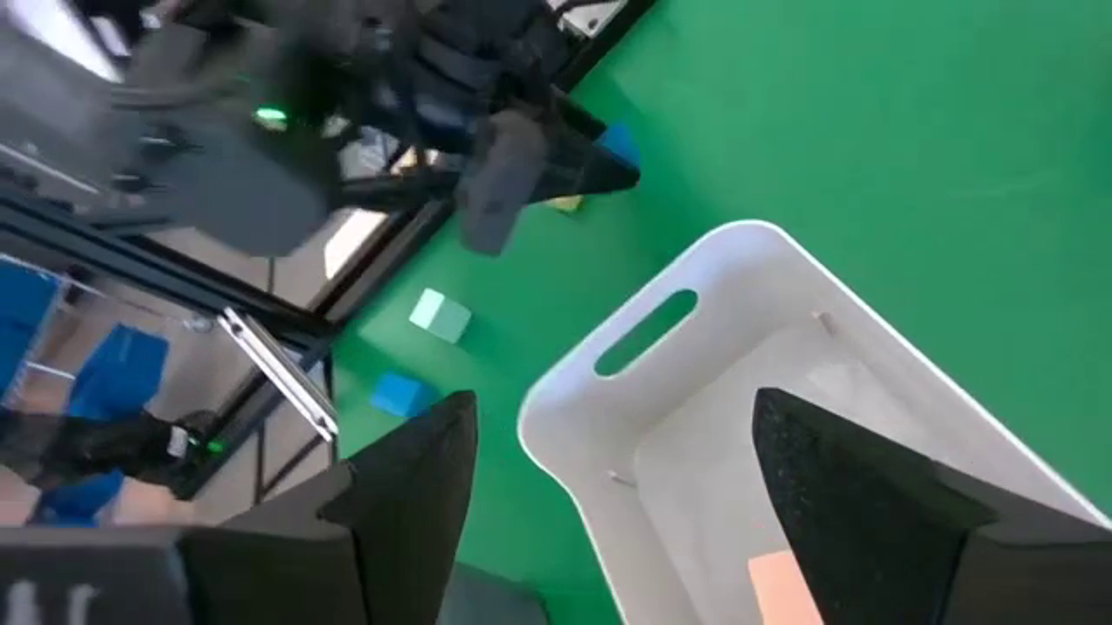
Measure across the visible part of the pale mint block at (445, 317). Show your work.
Real span ≈ 4.1 cm
Opposite edges: (417, 303), (464, 328)
Apparent span = √((464 − 417)² + (328 − 303)²) = 53 px
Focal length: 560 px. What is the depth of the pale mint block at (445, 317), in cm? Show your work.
Depth = focal length × real span ÷ apparent span = 560 × 4.1 ÷ 53 = 43.3 cm
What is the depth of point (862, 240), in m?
0.260
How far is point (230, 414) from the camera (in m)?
0.637
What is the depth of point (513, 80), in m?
0.271
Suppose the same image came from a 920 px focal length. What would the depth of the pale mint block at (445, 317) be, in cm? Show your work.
Depth = focal length × real span ÷ apparent span = 920 × 4.1 ÷ 53 = 71.2 cm
